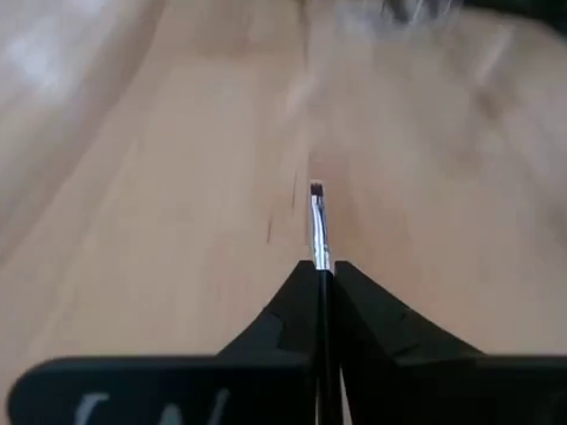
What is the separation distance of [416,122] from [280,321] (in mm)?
219

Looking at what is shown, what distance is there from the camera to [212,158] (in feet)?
0.632

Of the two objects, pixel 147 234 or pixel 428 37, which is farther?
pixel 428 37

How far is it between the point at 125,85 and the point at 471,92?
0.258 m

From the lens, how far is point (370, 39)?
357 millimetres

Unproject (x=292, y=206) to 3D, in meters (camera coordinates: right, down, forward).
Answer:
(0.004, -0.003, 0.177)

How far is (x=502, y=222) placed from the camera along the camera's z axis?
19.1 cm

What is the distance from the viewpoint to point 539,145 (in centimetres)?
25.6

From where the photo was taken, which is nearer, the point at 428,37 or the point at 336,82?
the point at 336,82

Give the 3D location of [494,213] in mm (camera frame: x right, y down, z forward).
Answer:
(110, 0, 195)

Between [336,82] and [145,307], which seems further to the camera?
[336,82]

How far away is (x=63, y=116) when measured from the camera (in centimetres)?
20.0

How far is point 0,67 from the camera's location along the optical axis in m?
0.225

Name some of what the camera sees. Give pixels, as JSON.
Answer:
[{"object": "brush", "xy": [318, 224]}, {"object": "silver ferrule", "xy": [321, 254]}]

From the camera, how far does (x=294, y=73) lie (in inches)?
10.93

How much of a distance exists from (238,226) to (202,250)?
2.0 centimetres

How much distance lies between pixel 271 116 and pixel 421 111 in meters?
0.110

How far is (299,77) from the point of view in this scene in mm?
276
